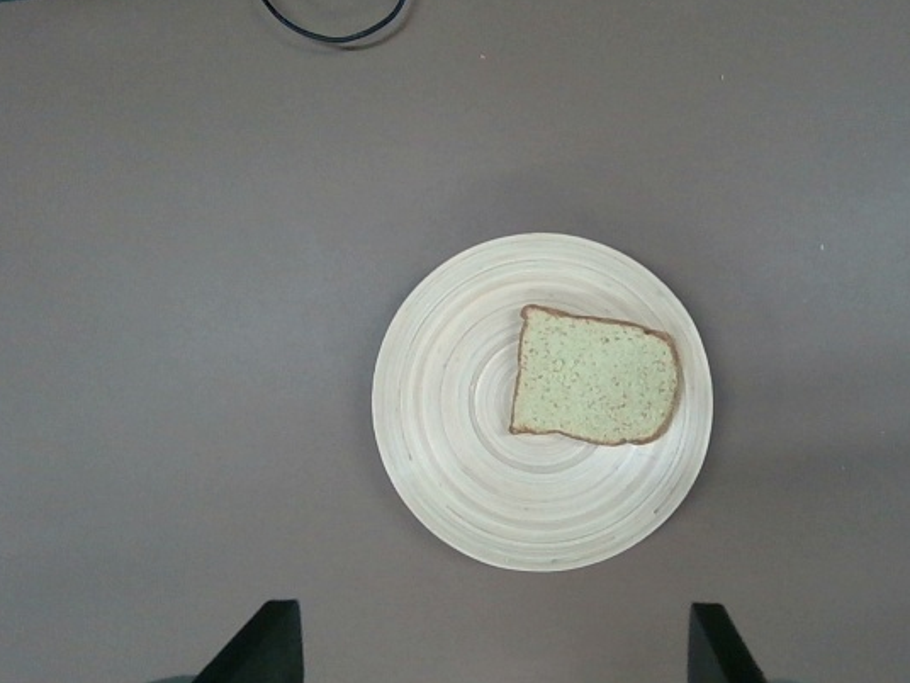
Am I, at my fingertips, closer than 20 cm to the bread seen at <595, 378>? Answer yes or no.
No

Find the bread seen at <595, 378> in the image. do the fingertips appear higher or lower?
Lower

